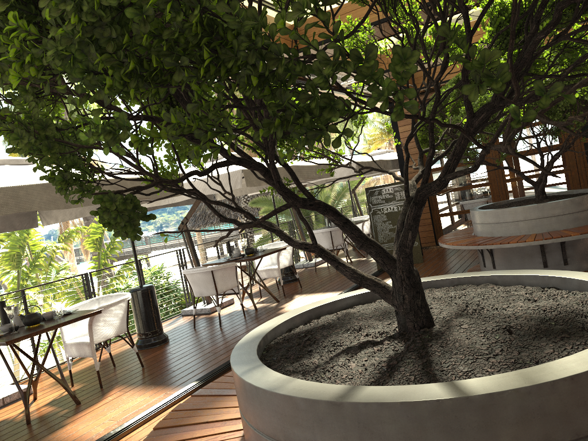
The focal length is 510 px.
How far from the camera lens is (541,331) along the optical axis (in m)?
1.70

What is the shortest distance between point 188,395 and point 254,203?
12.9 metres

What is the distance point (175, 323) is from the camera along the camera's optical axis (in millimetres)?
7242

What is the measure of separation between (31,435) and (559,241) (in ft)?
17.0

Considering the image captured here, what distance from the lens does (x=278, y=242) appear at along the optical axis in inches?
330

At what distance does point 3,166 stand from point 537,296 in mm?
4155

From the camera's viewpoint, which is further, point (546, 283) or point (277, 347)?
point (546, 283)

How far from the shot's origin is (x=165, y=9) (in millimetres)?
784

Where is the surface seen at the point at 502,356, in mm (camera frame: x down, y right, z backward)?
(445, 638, -1556)

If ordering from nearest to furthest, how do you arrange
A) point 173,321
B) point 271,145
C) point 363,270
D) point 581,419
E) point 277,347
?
point 581,419 → point 271,145 → point 277,347 → point 173,321 → point 363,270

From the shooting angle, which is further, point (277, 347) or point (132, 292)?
point (132, 292)

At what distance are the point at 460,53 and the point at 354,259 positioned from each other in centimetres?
772

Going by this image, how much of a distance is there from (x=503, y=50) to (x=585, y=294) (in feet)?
4.53

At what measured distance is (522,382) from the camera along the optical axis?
1279 mm

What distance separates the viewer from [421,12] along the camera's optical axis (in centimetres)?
497

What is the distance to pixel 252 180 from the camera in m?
5.99

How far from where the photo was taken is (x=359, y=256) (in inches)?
421

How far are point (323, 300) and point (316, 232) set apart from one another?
6771mm

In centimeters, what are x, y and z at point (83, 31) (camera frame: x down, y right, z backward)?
(-29, -34, -82)

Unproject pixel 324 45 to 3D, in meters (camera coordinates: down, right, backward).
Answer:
(-1.77, 0.32, -5.45)

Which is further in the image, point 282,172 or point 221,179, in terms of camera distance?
point 282,172

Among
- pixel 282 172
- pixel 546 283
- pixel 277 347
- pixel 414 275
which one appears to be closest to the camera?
pixel 414 275

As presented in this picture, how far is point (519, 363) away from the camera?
147cm
